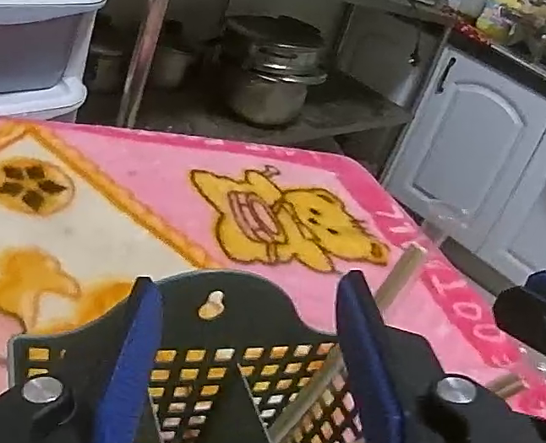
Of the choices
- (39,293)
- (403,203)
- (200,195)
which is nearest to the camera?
(39,293)

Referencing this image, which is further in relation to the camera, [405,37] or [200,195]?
[405,37]

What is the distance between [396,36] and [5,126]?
57.16 inches

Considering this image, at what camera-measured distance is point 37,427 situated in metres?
0.073

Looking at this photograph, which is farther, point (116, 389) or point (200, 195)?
point (200, 195)

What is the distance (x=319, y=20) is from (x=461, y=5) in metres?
0.616

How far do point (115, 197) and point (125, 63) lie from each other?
0.608 m

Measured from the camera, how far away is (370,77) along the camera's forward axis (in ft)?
5.813

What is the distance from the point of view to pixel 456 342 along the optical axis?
50.7 centimetres

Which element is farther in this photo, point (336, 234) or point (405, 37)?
point (405, 37)

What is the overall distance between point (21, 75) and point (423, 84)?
4.354 ft

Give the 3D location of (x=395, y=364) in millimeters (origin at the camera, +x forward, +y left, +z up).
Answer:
(95, -23, -27)

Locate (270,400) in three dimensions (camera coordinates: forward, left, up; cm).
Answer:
(28.8, 0.1, -10.3)

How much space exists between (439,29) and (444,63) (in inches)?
4.53

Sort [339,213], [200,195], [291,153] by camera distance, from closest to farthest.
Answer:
[200,195] < [339,213] < [291,153]

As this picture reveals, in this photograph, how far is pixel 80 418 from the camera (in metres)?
0.079

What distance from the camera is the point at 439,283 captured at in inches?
22.97

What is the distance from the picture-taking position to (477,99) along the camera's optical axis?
1.569 m

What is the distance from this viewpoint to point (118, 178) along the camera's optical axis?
532 mm

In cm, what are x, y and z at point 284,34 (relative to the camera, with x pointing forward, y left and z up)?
(109.9, -2.8, 41.2)

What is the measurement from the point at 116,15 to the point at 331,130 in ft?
1.958

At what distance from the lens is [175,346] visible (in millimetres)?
234

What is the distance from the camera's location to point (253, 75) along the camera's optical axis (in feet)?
3.435
